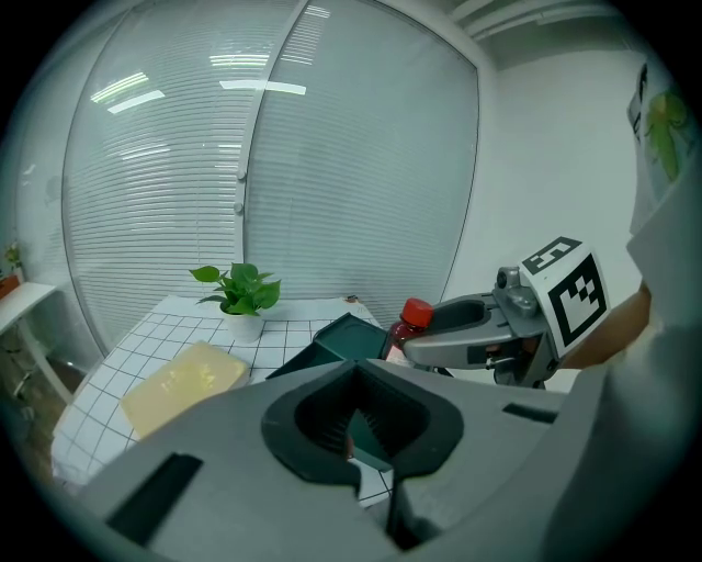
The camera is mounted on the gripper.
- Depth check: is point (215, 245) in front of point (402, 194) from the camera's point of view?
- Yep
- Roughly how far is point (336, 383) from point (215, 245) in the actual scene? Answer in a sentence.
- It comes to 25.7 inches.
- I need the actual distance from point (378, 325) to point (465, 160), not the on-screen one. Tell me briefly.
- approx 39.1 inches
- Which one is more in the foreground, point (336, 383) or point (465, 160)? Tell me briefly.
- Point (336, 383), by the look of it.
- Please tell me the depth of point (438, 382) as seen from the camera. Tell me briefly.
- 2.6 inches from the camera.
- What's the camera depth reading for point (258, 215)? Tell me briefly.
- Roughly 20.0 inches from the viewpoint.
